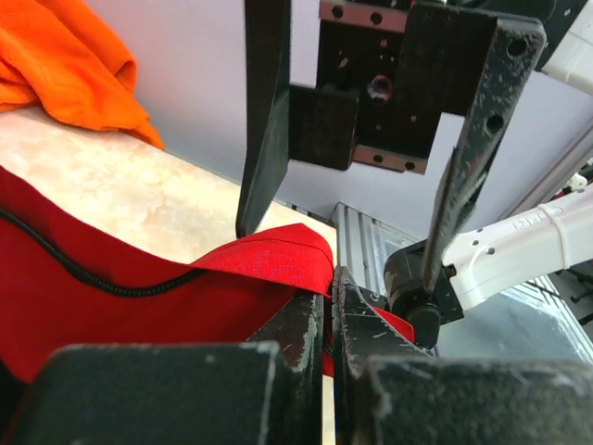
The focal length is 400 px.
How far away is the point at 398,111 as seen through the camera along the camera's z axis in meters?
0.222

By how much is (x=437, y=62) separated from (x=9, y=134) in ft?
1.652

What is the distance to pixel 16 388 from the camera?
26.1cm

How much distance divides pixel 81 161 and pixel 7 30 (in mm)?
196

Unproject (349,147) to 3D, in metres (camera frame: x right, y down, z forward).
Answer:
(0.032, -0.044, 0.235)

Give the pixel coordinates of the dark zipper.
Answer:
(69, 266)

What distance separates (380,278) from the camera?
23.85 inches

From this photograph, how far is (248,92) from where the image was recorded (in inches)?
7.99

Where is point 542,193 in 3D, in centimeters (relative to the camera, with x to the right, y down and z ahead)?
(43.7, -5.2, 67.4)

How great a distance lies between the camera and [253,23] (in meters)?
0.195

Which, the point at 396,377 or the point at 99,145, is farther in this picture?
the point at 99,145

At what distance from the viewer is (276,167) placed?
222mm

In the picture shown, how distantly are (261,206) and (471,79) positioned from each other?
0.124 metres

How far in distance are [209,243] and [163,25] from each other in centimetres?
33.9

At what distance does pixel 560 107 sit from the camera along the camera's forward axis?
60.2cm

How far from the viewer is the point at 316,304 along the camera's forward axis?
0.347 ft

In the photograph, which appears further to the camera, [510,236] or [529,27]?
[510,236]

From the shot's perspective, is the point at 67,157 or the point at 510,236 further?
the point at 67,157
